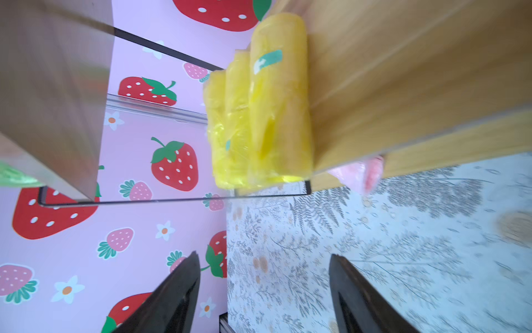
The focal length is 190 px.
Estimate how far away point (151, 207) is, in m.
0.647
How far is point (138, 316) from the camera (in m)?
0.063
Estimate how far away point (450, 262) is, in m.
0.213
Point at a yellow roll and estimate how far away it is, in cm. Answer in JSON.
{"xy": [279, 117], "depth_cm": 14.1}
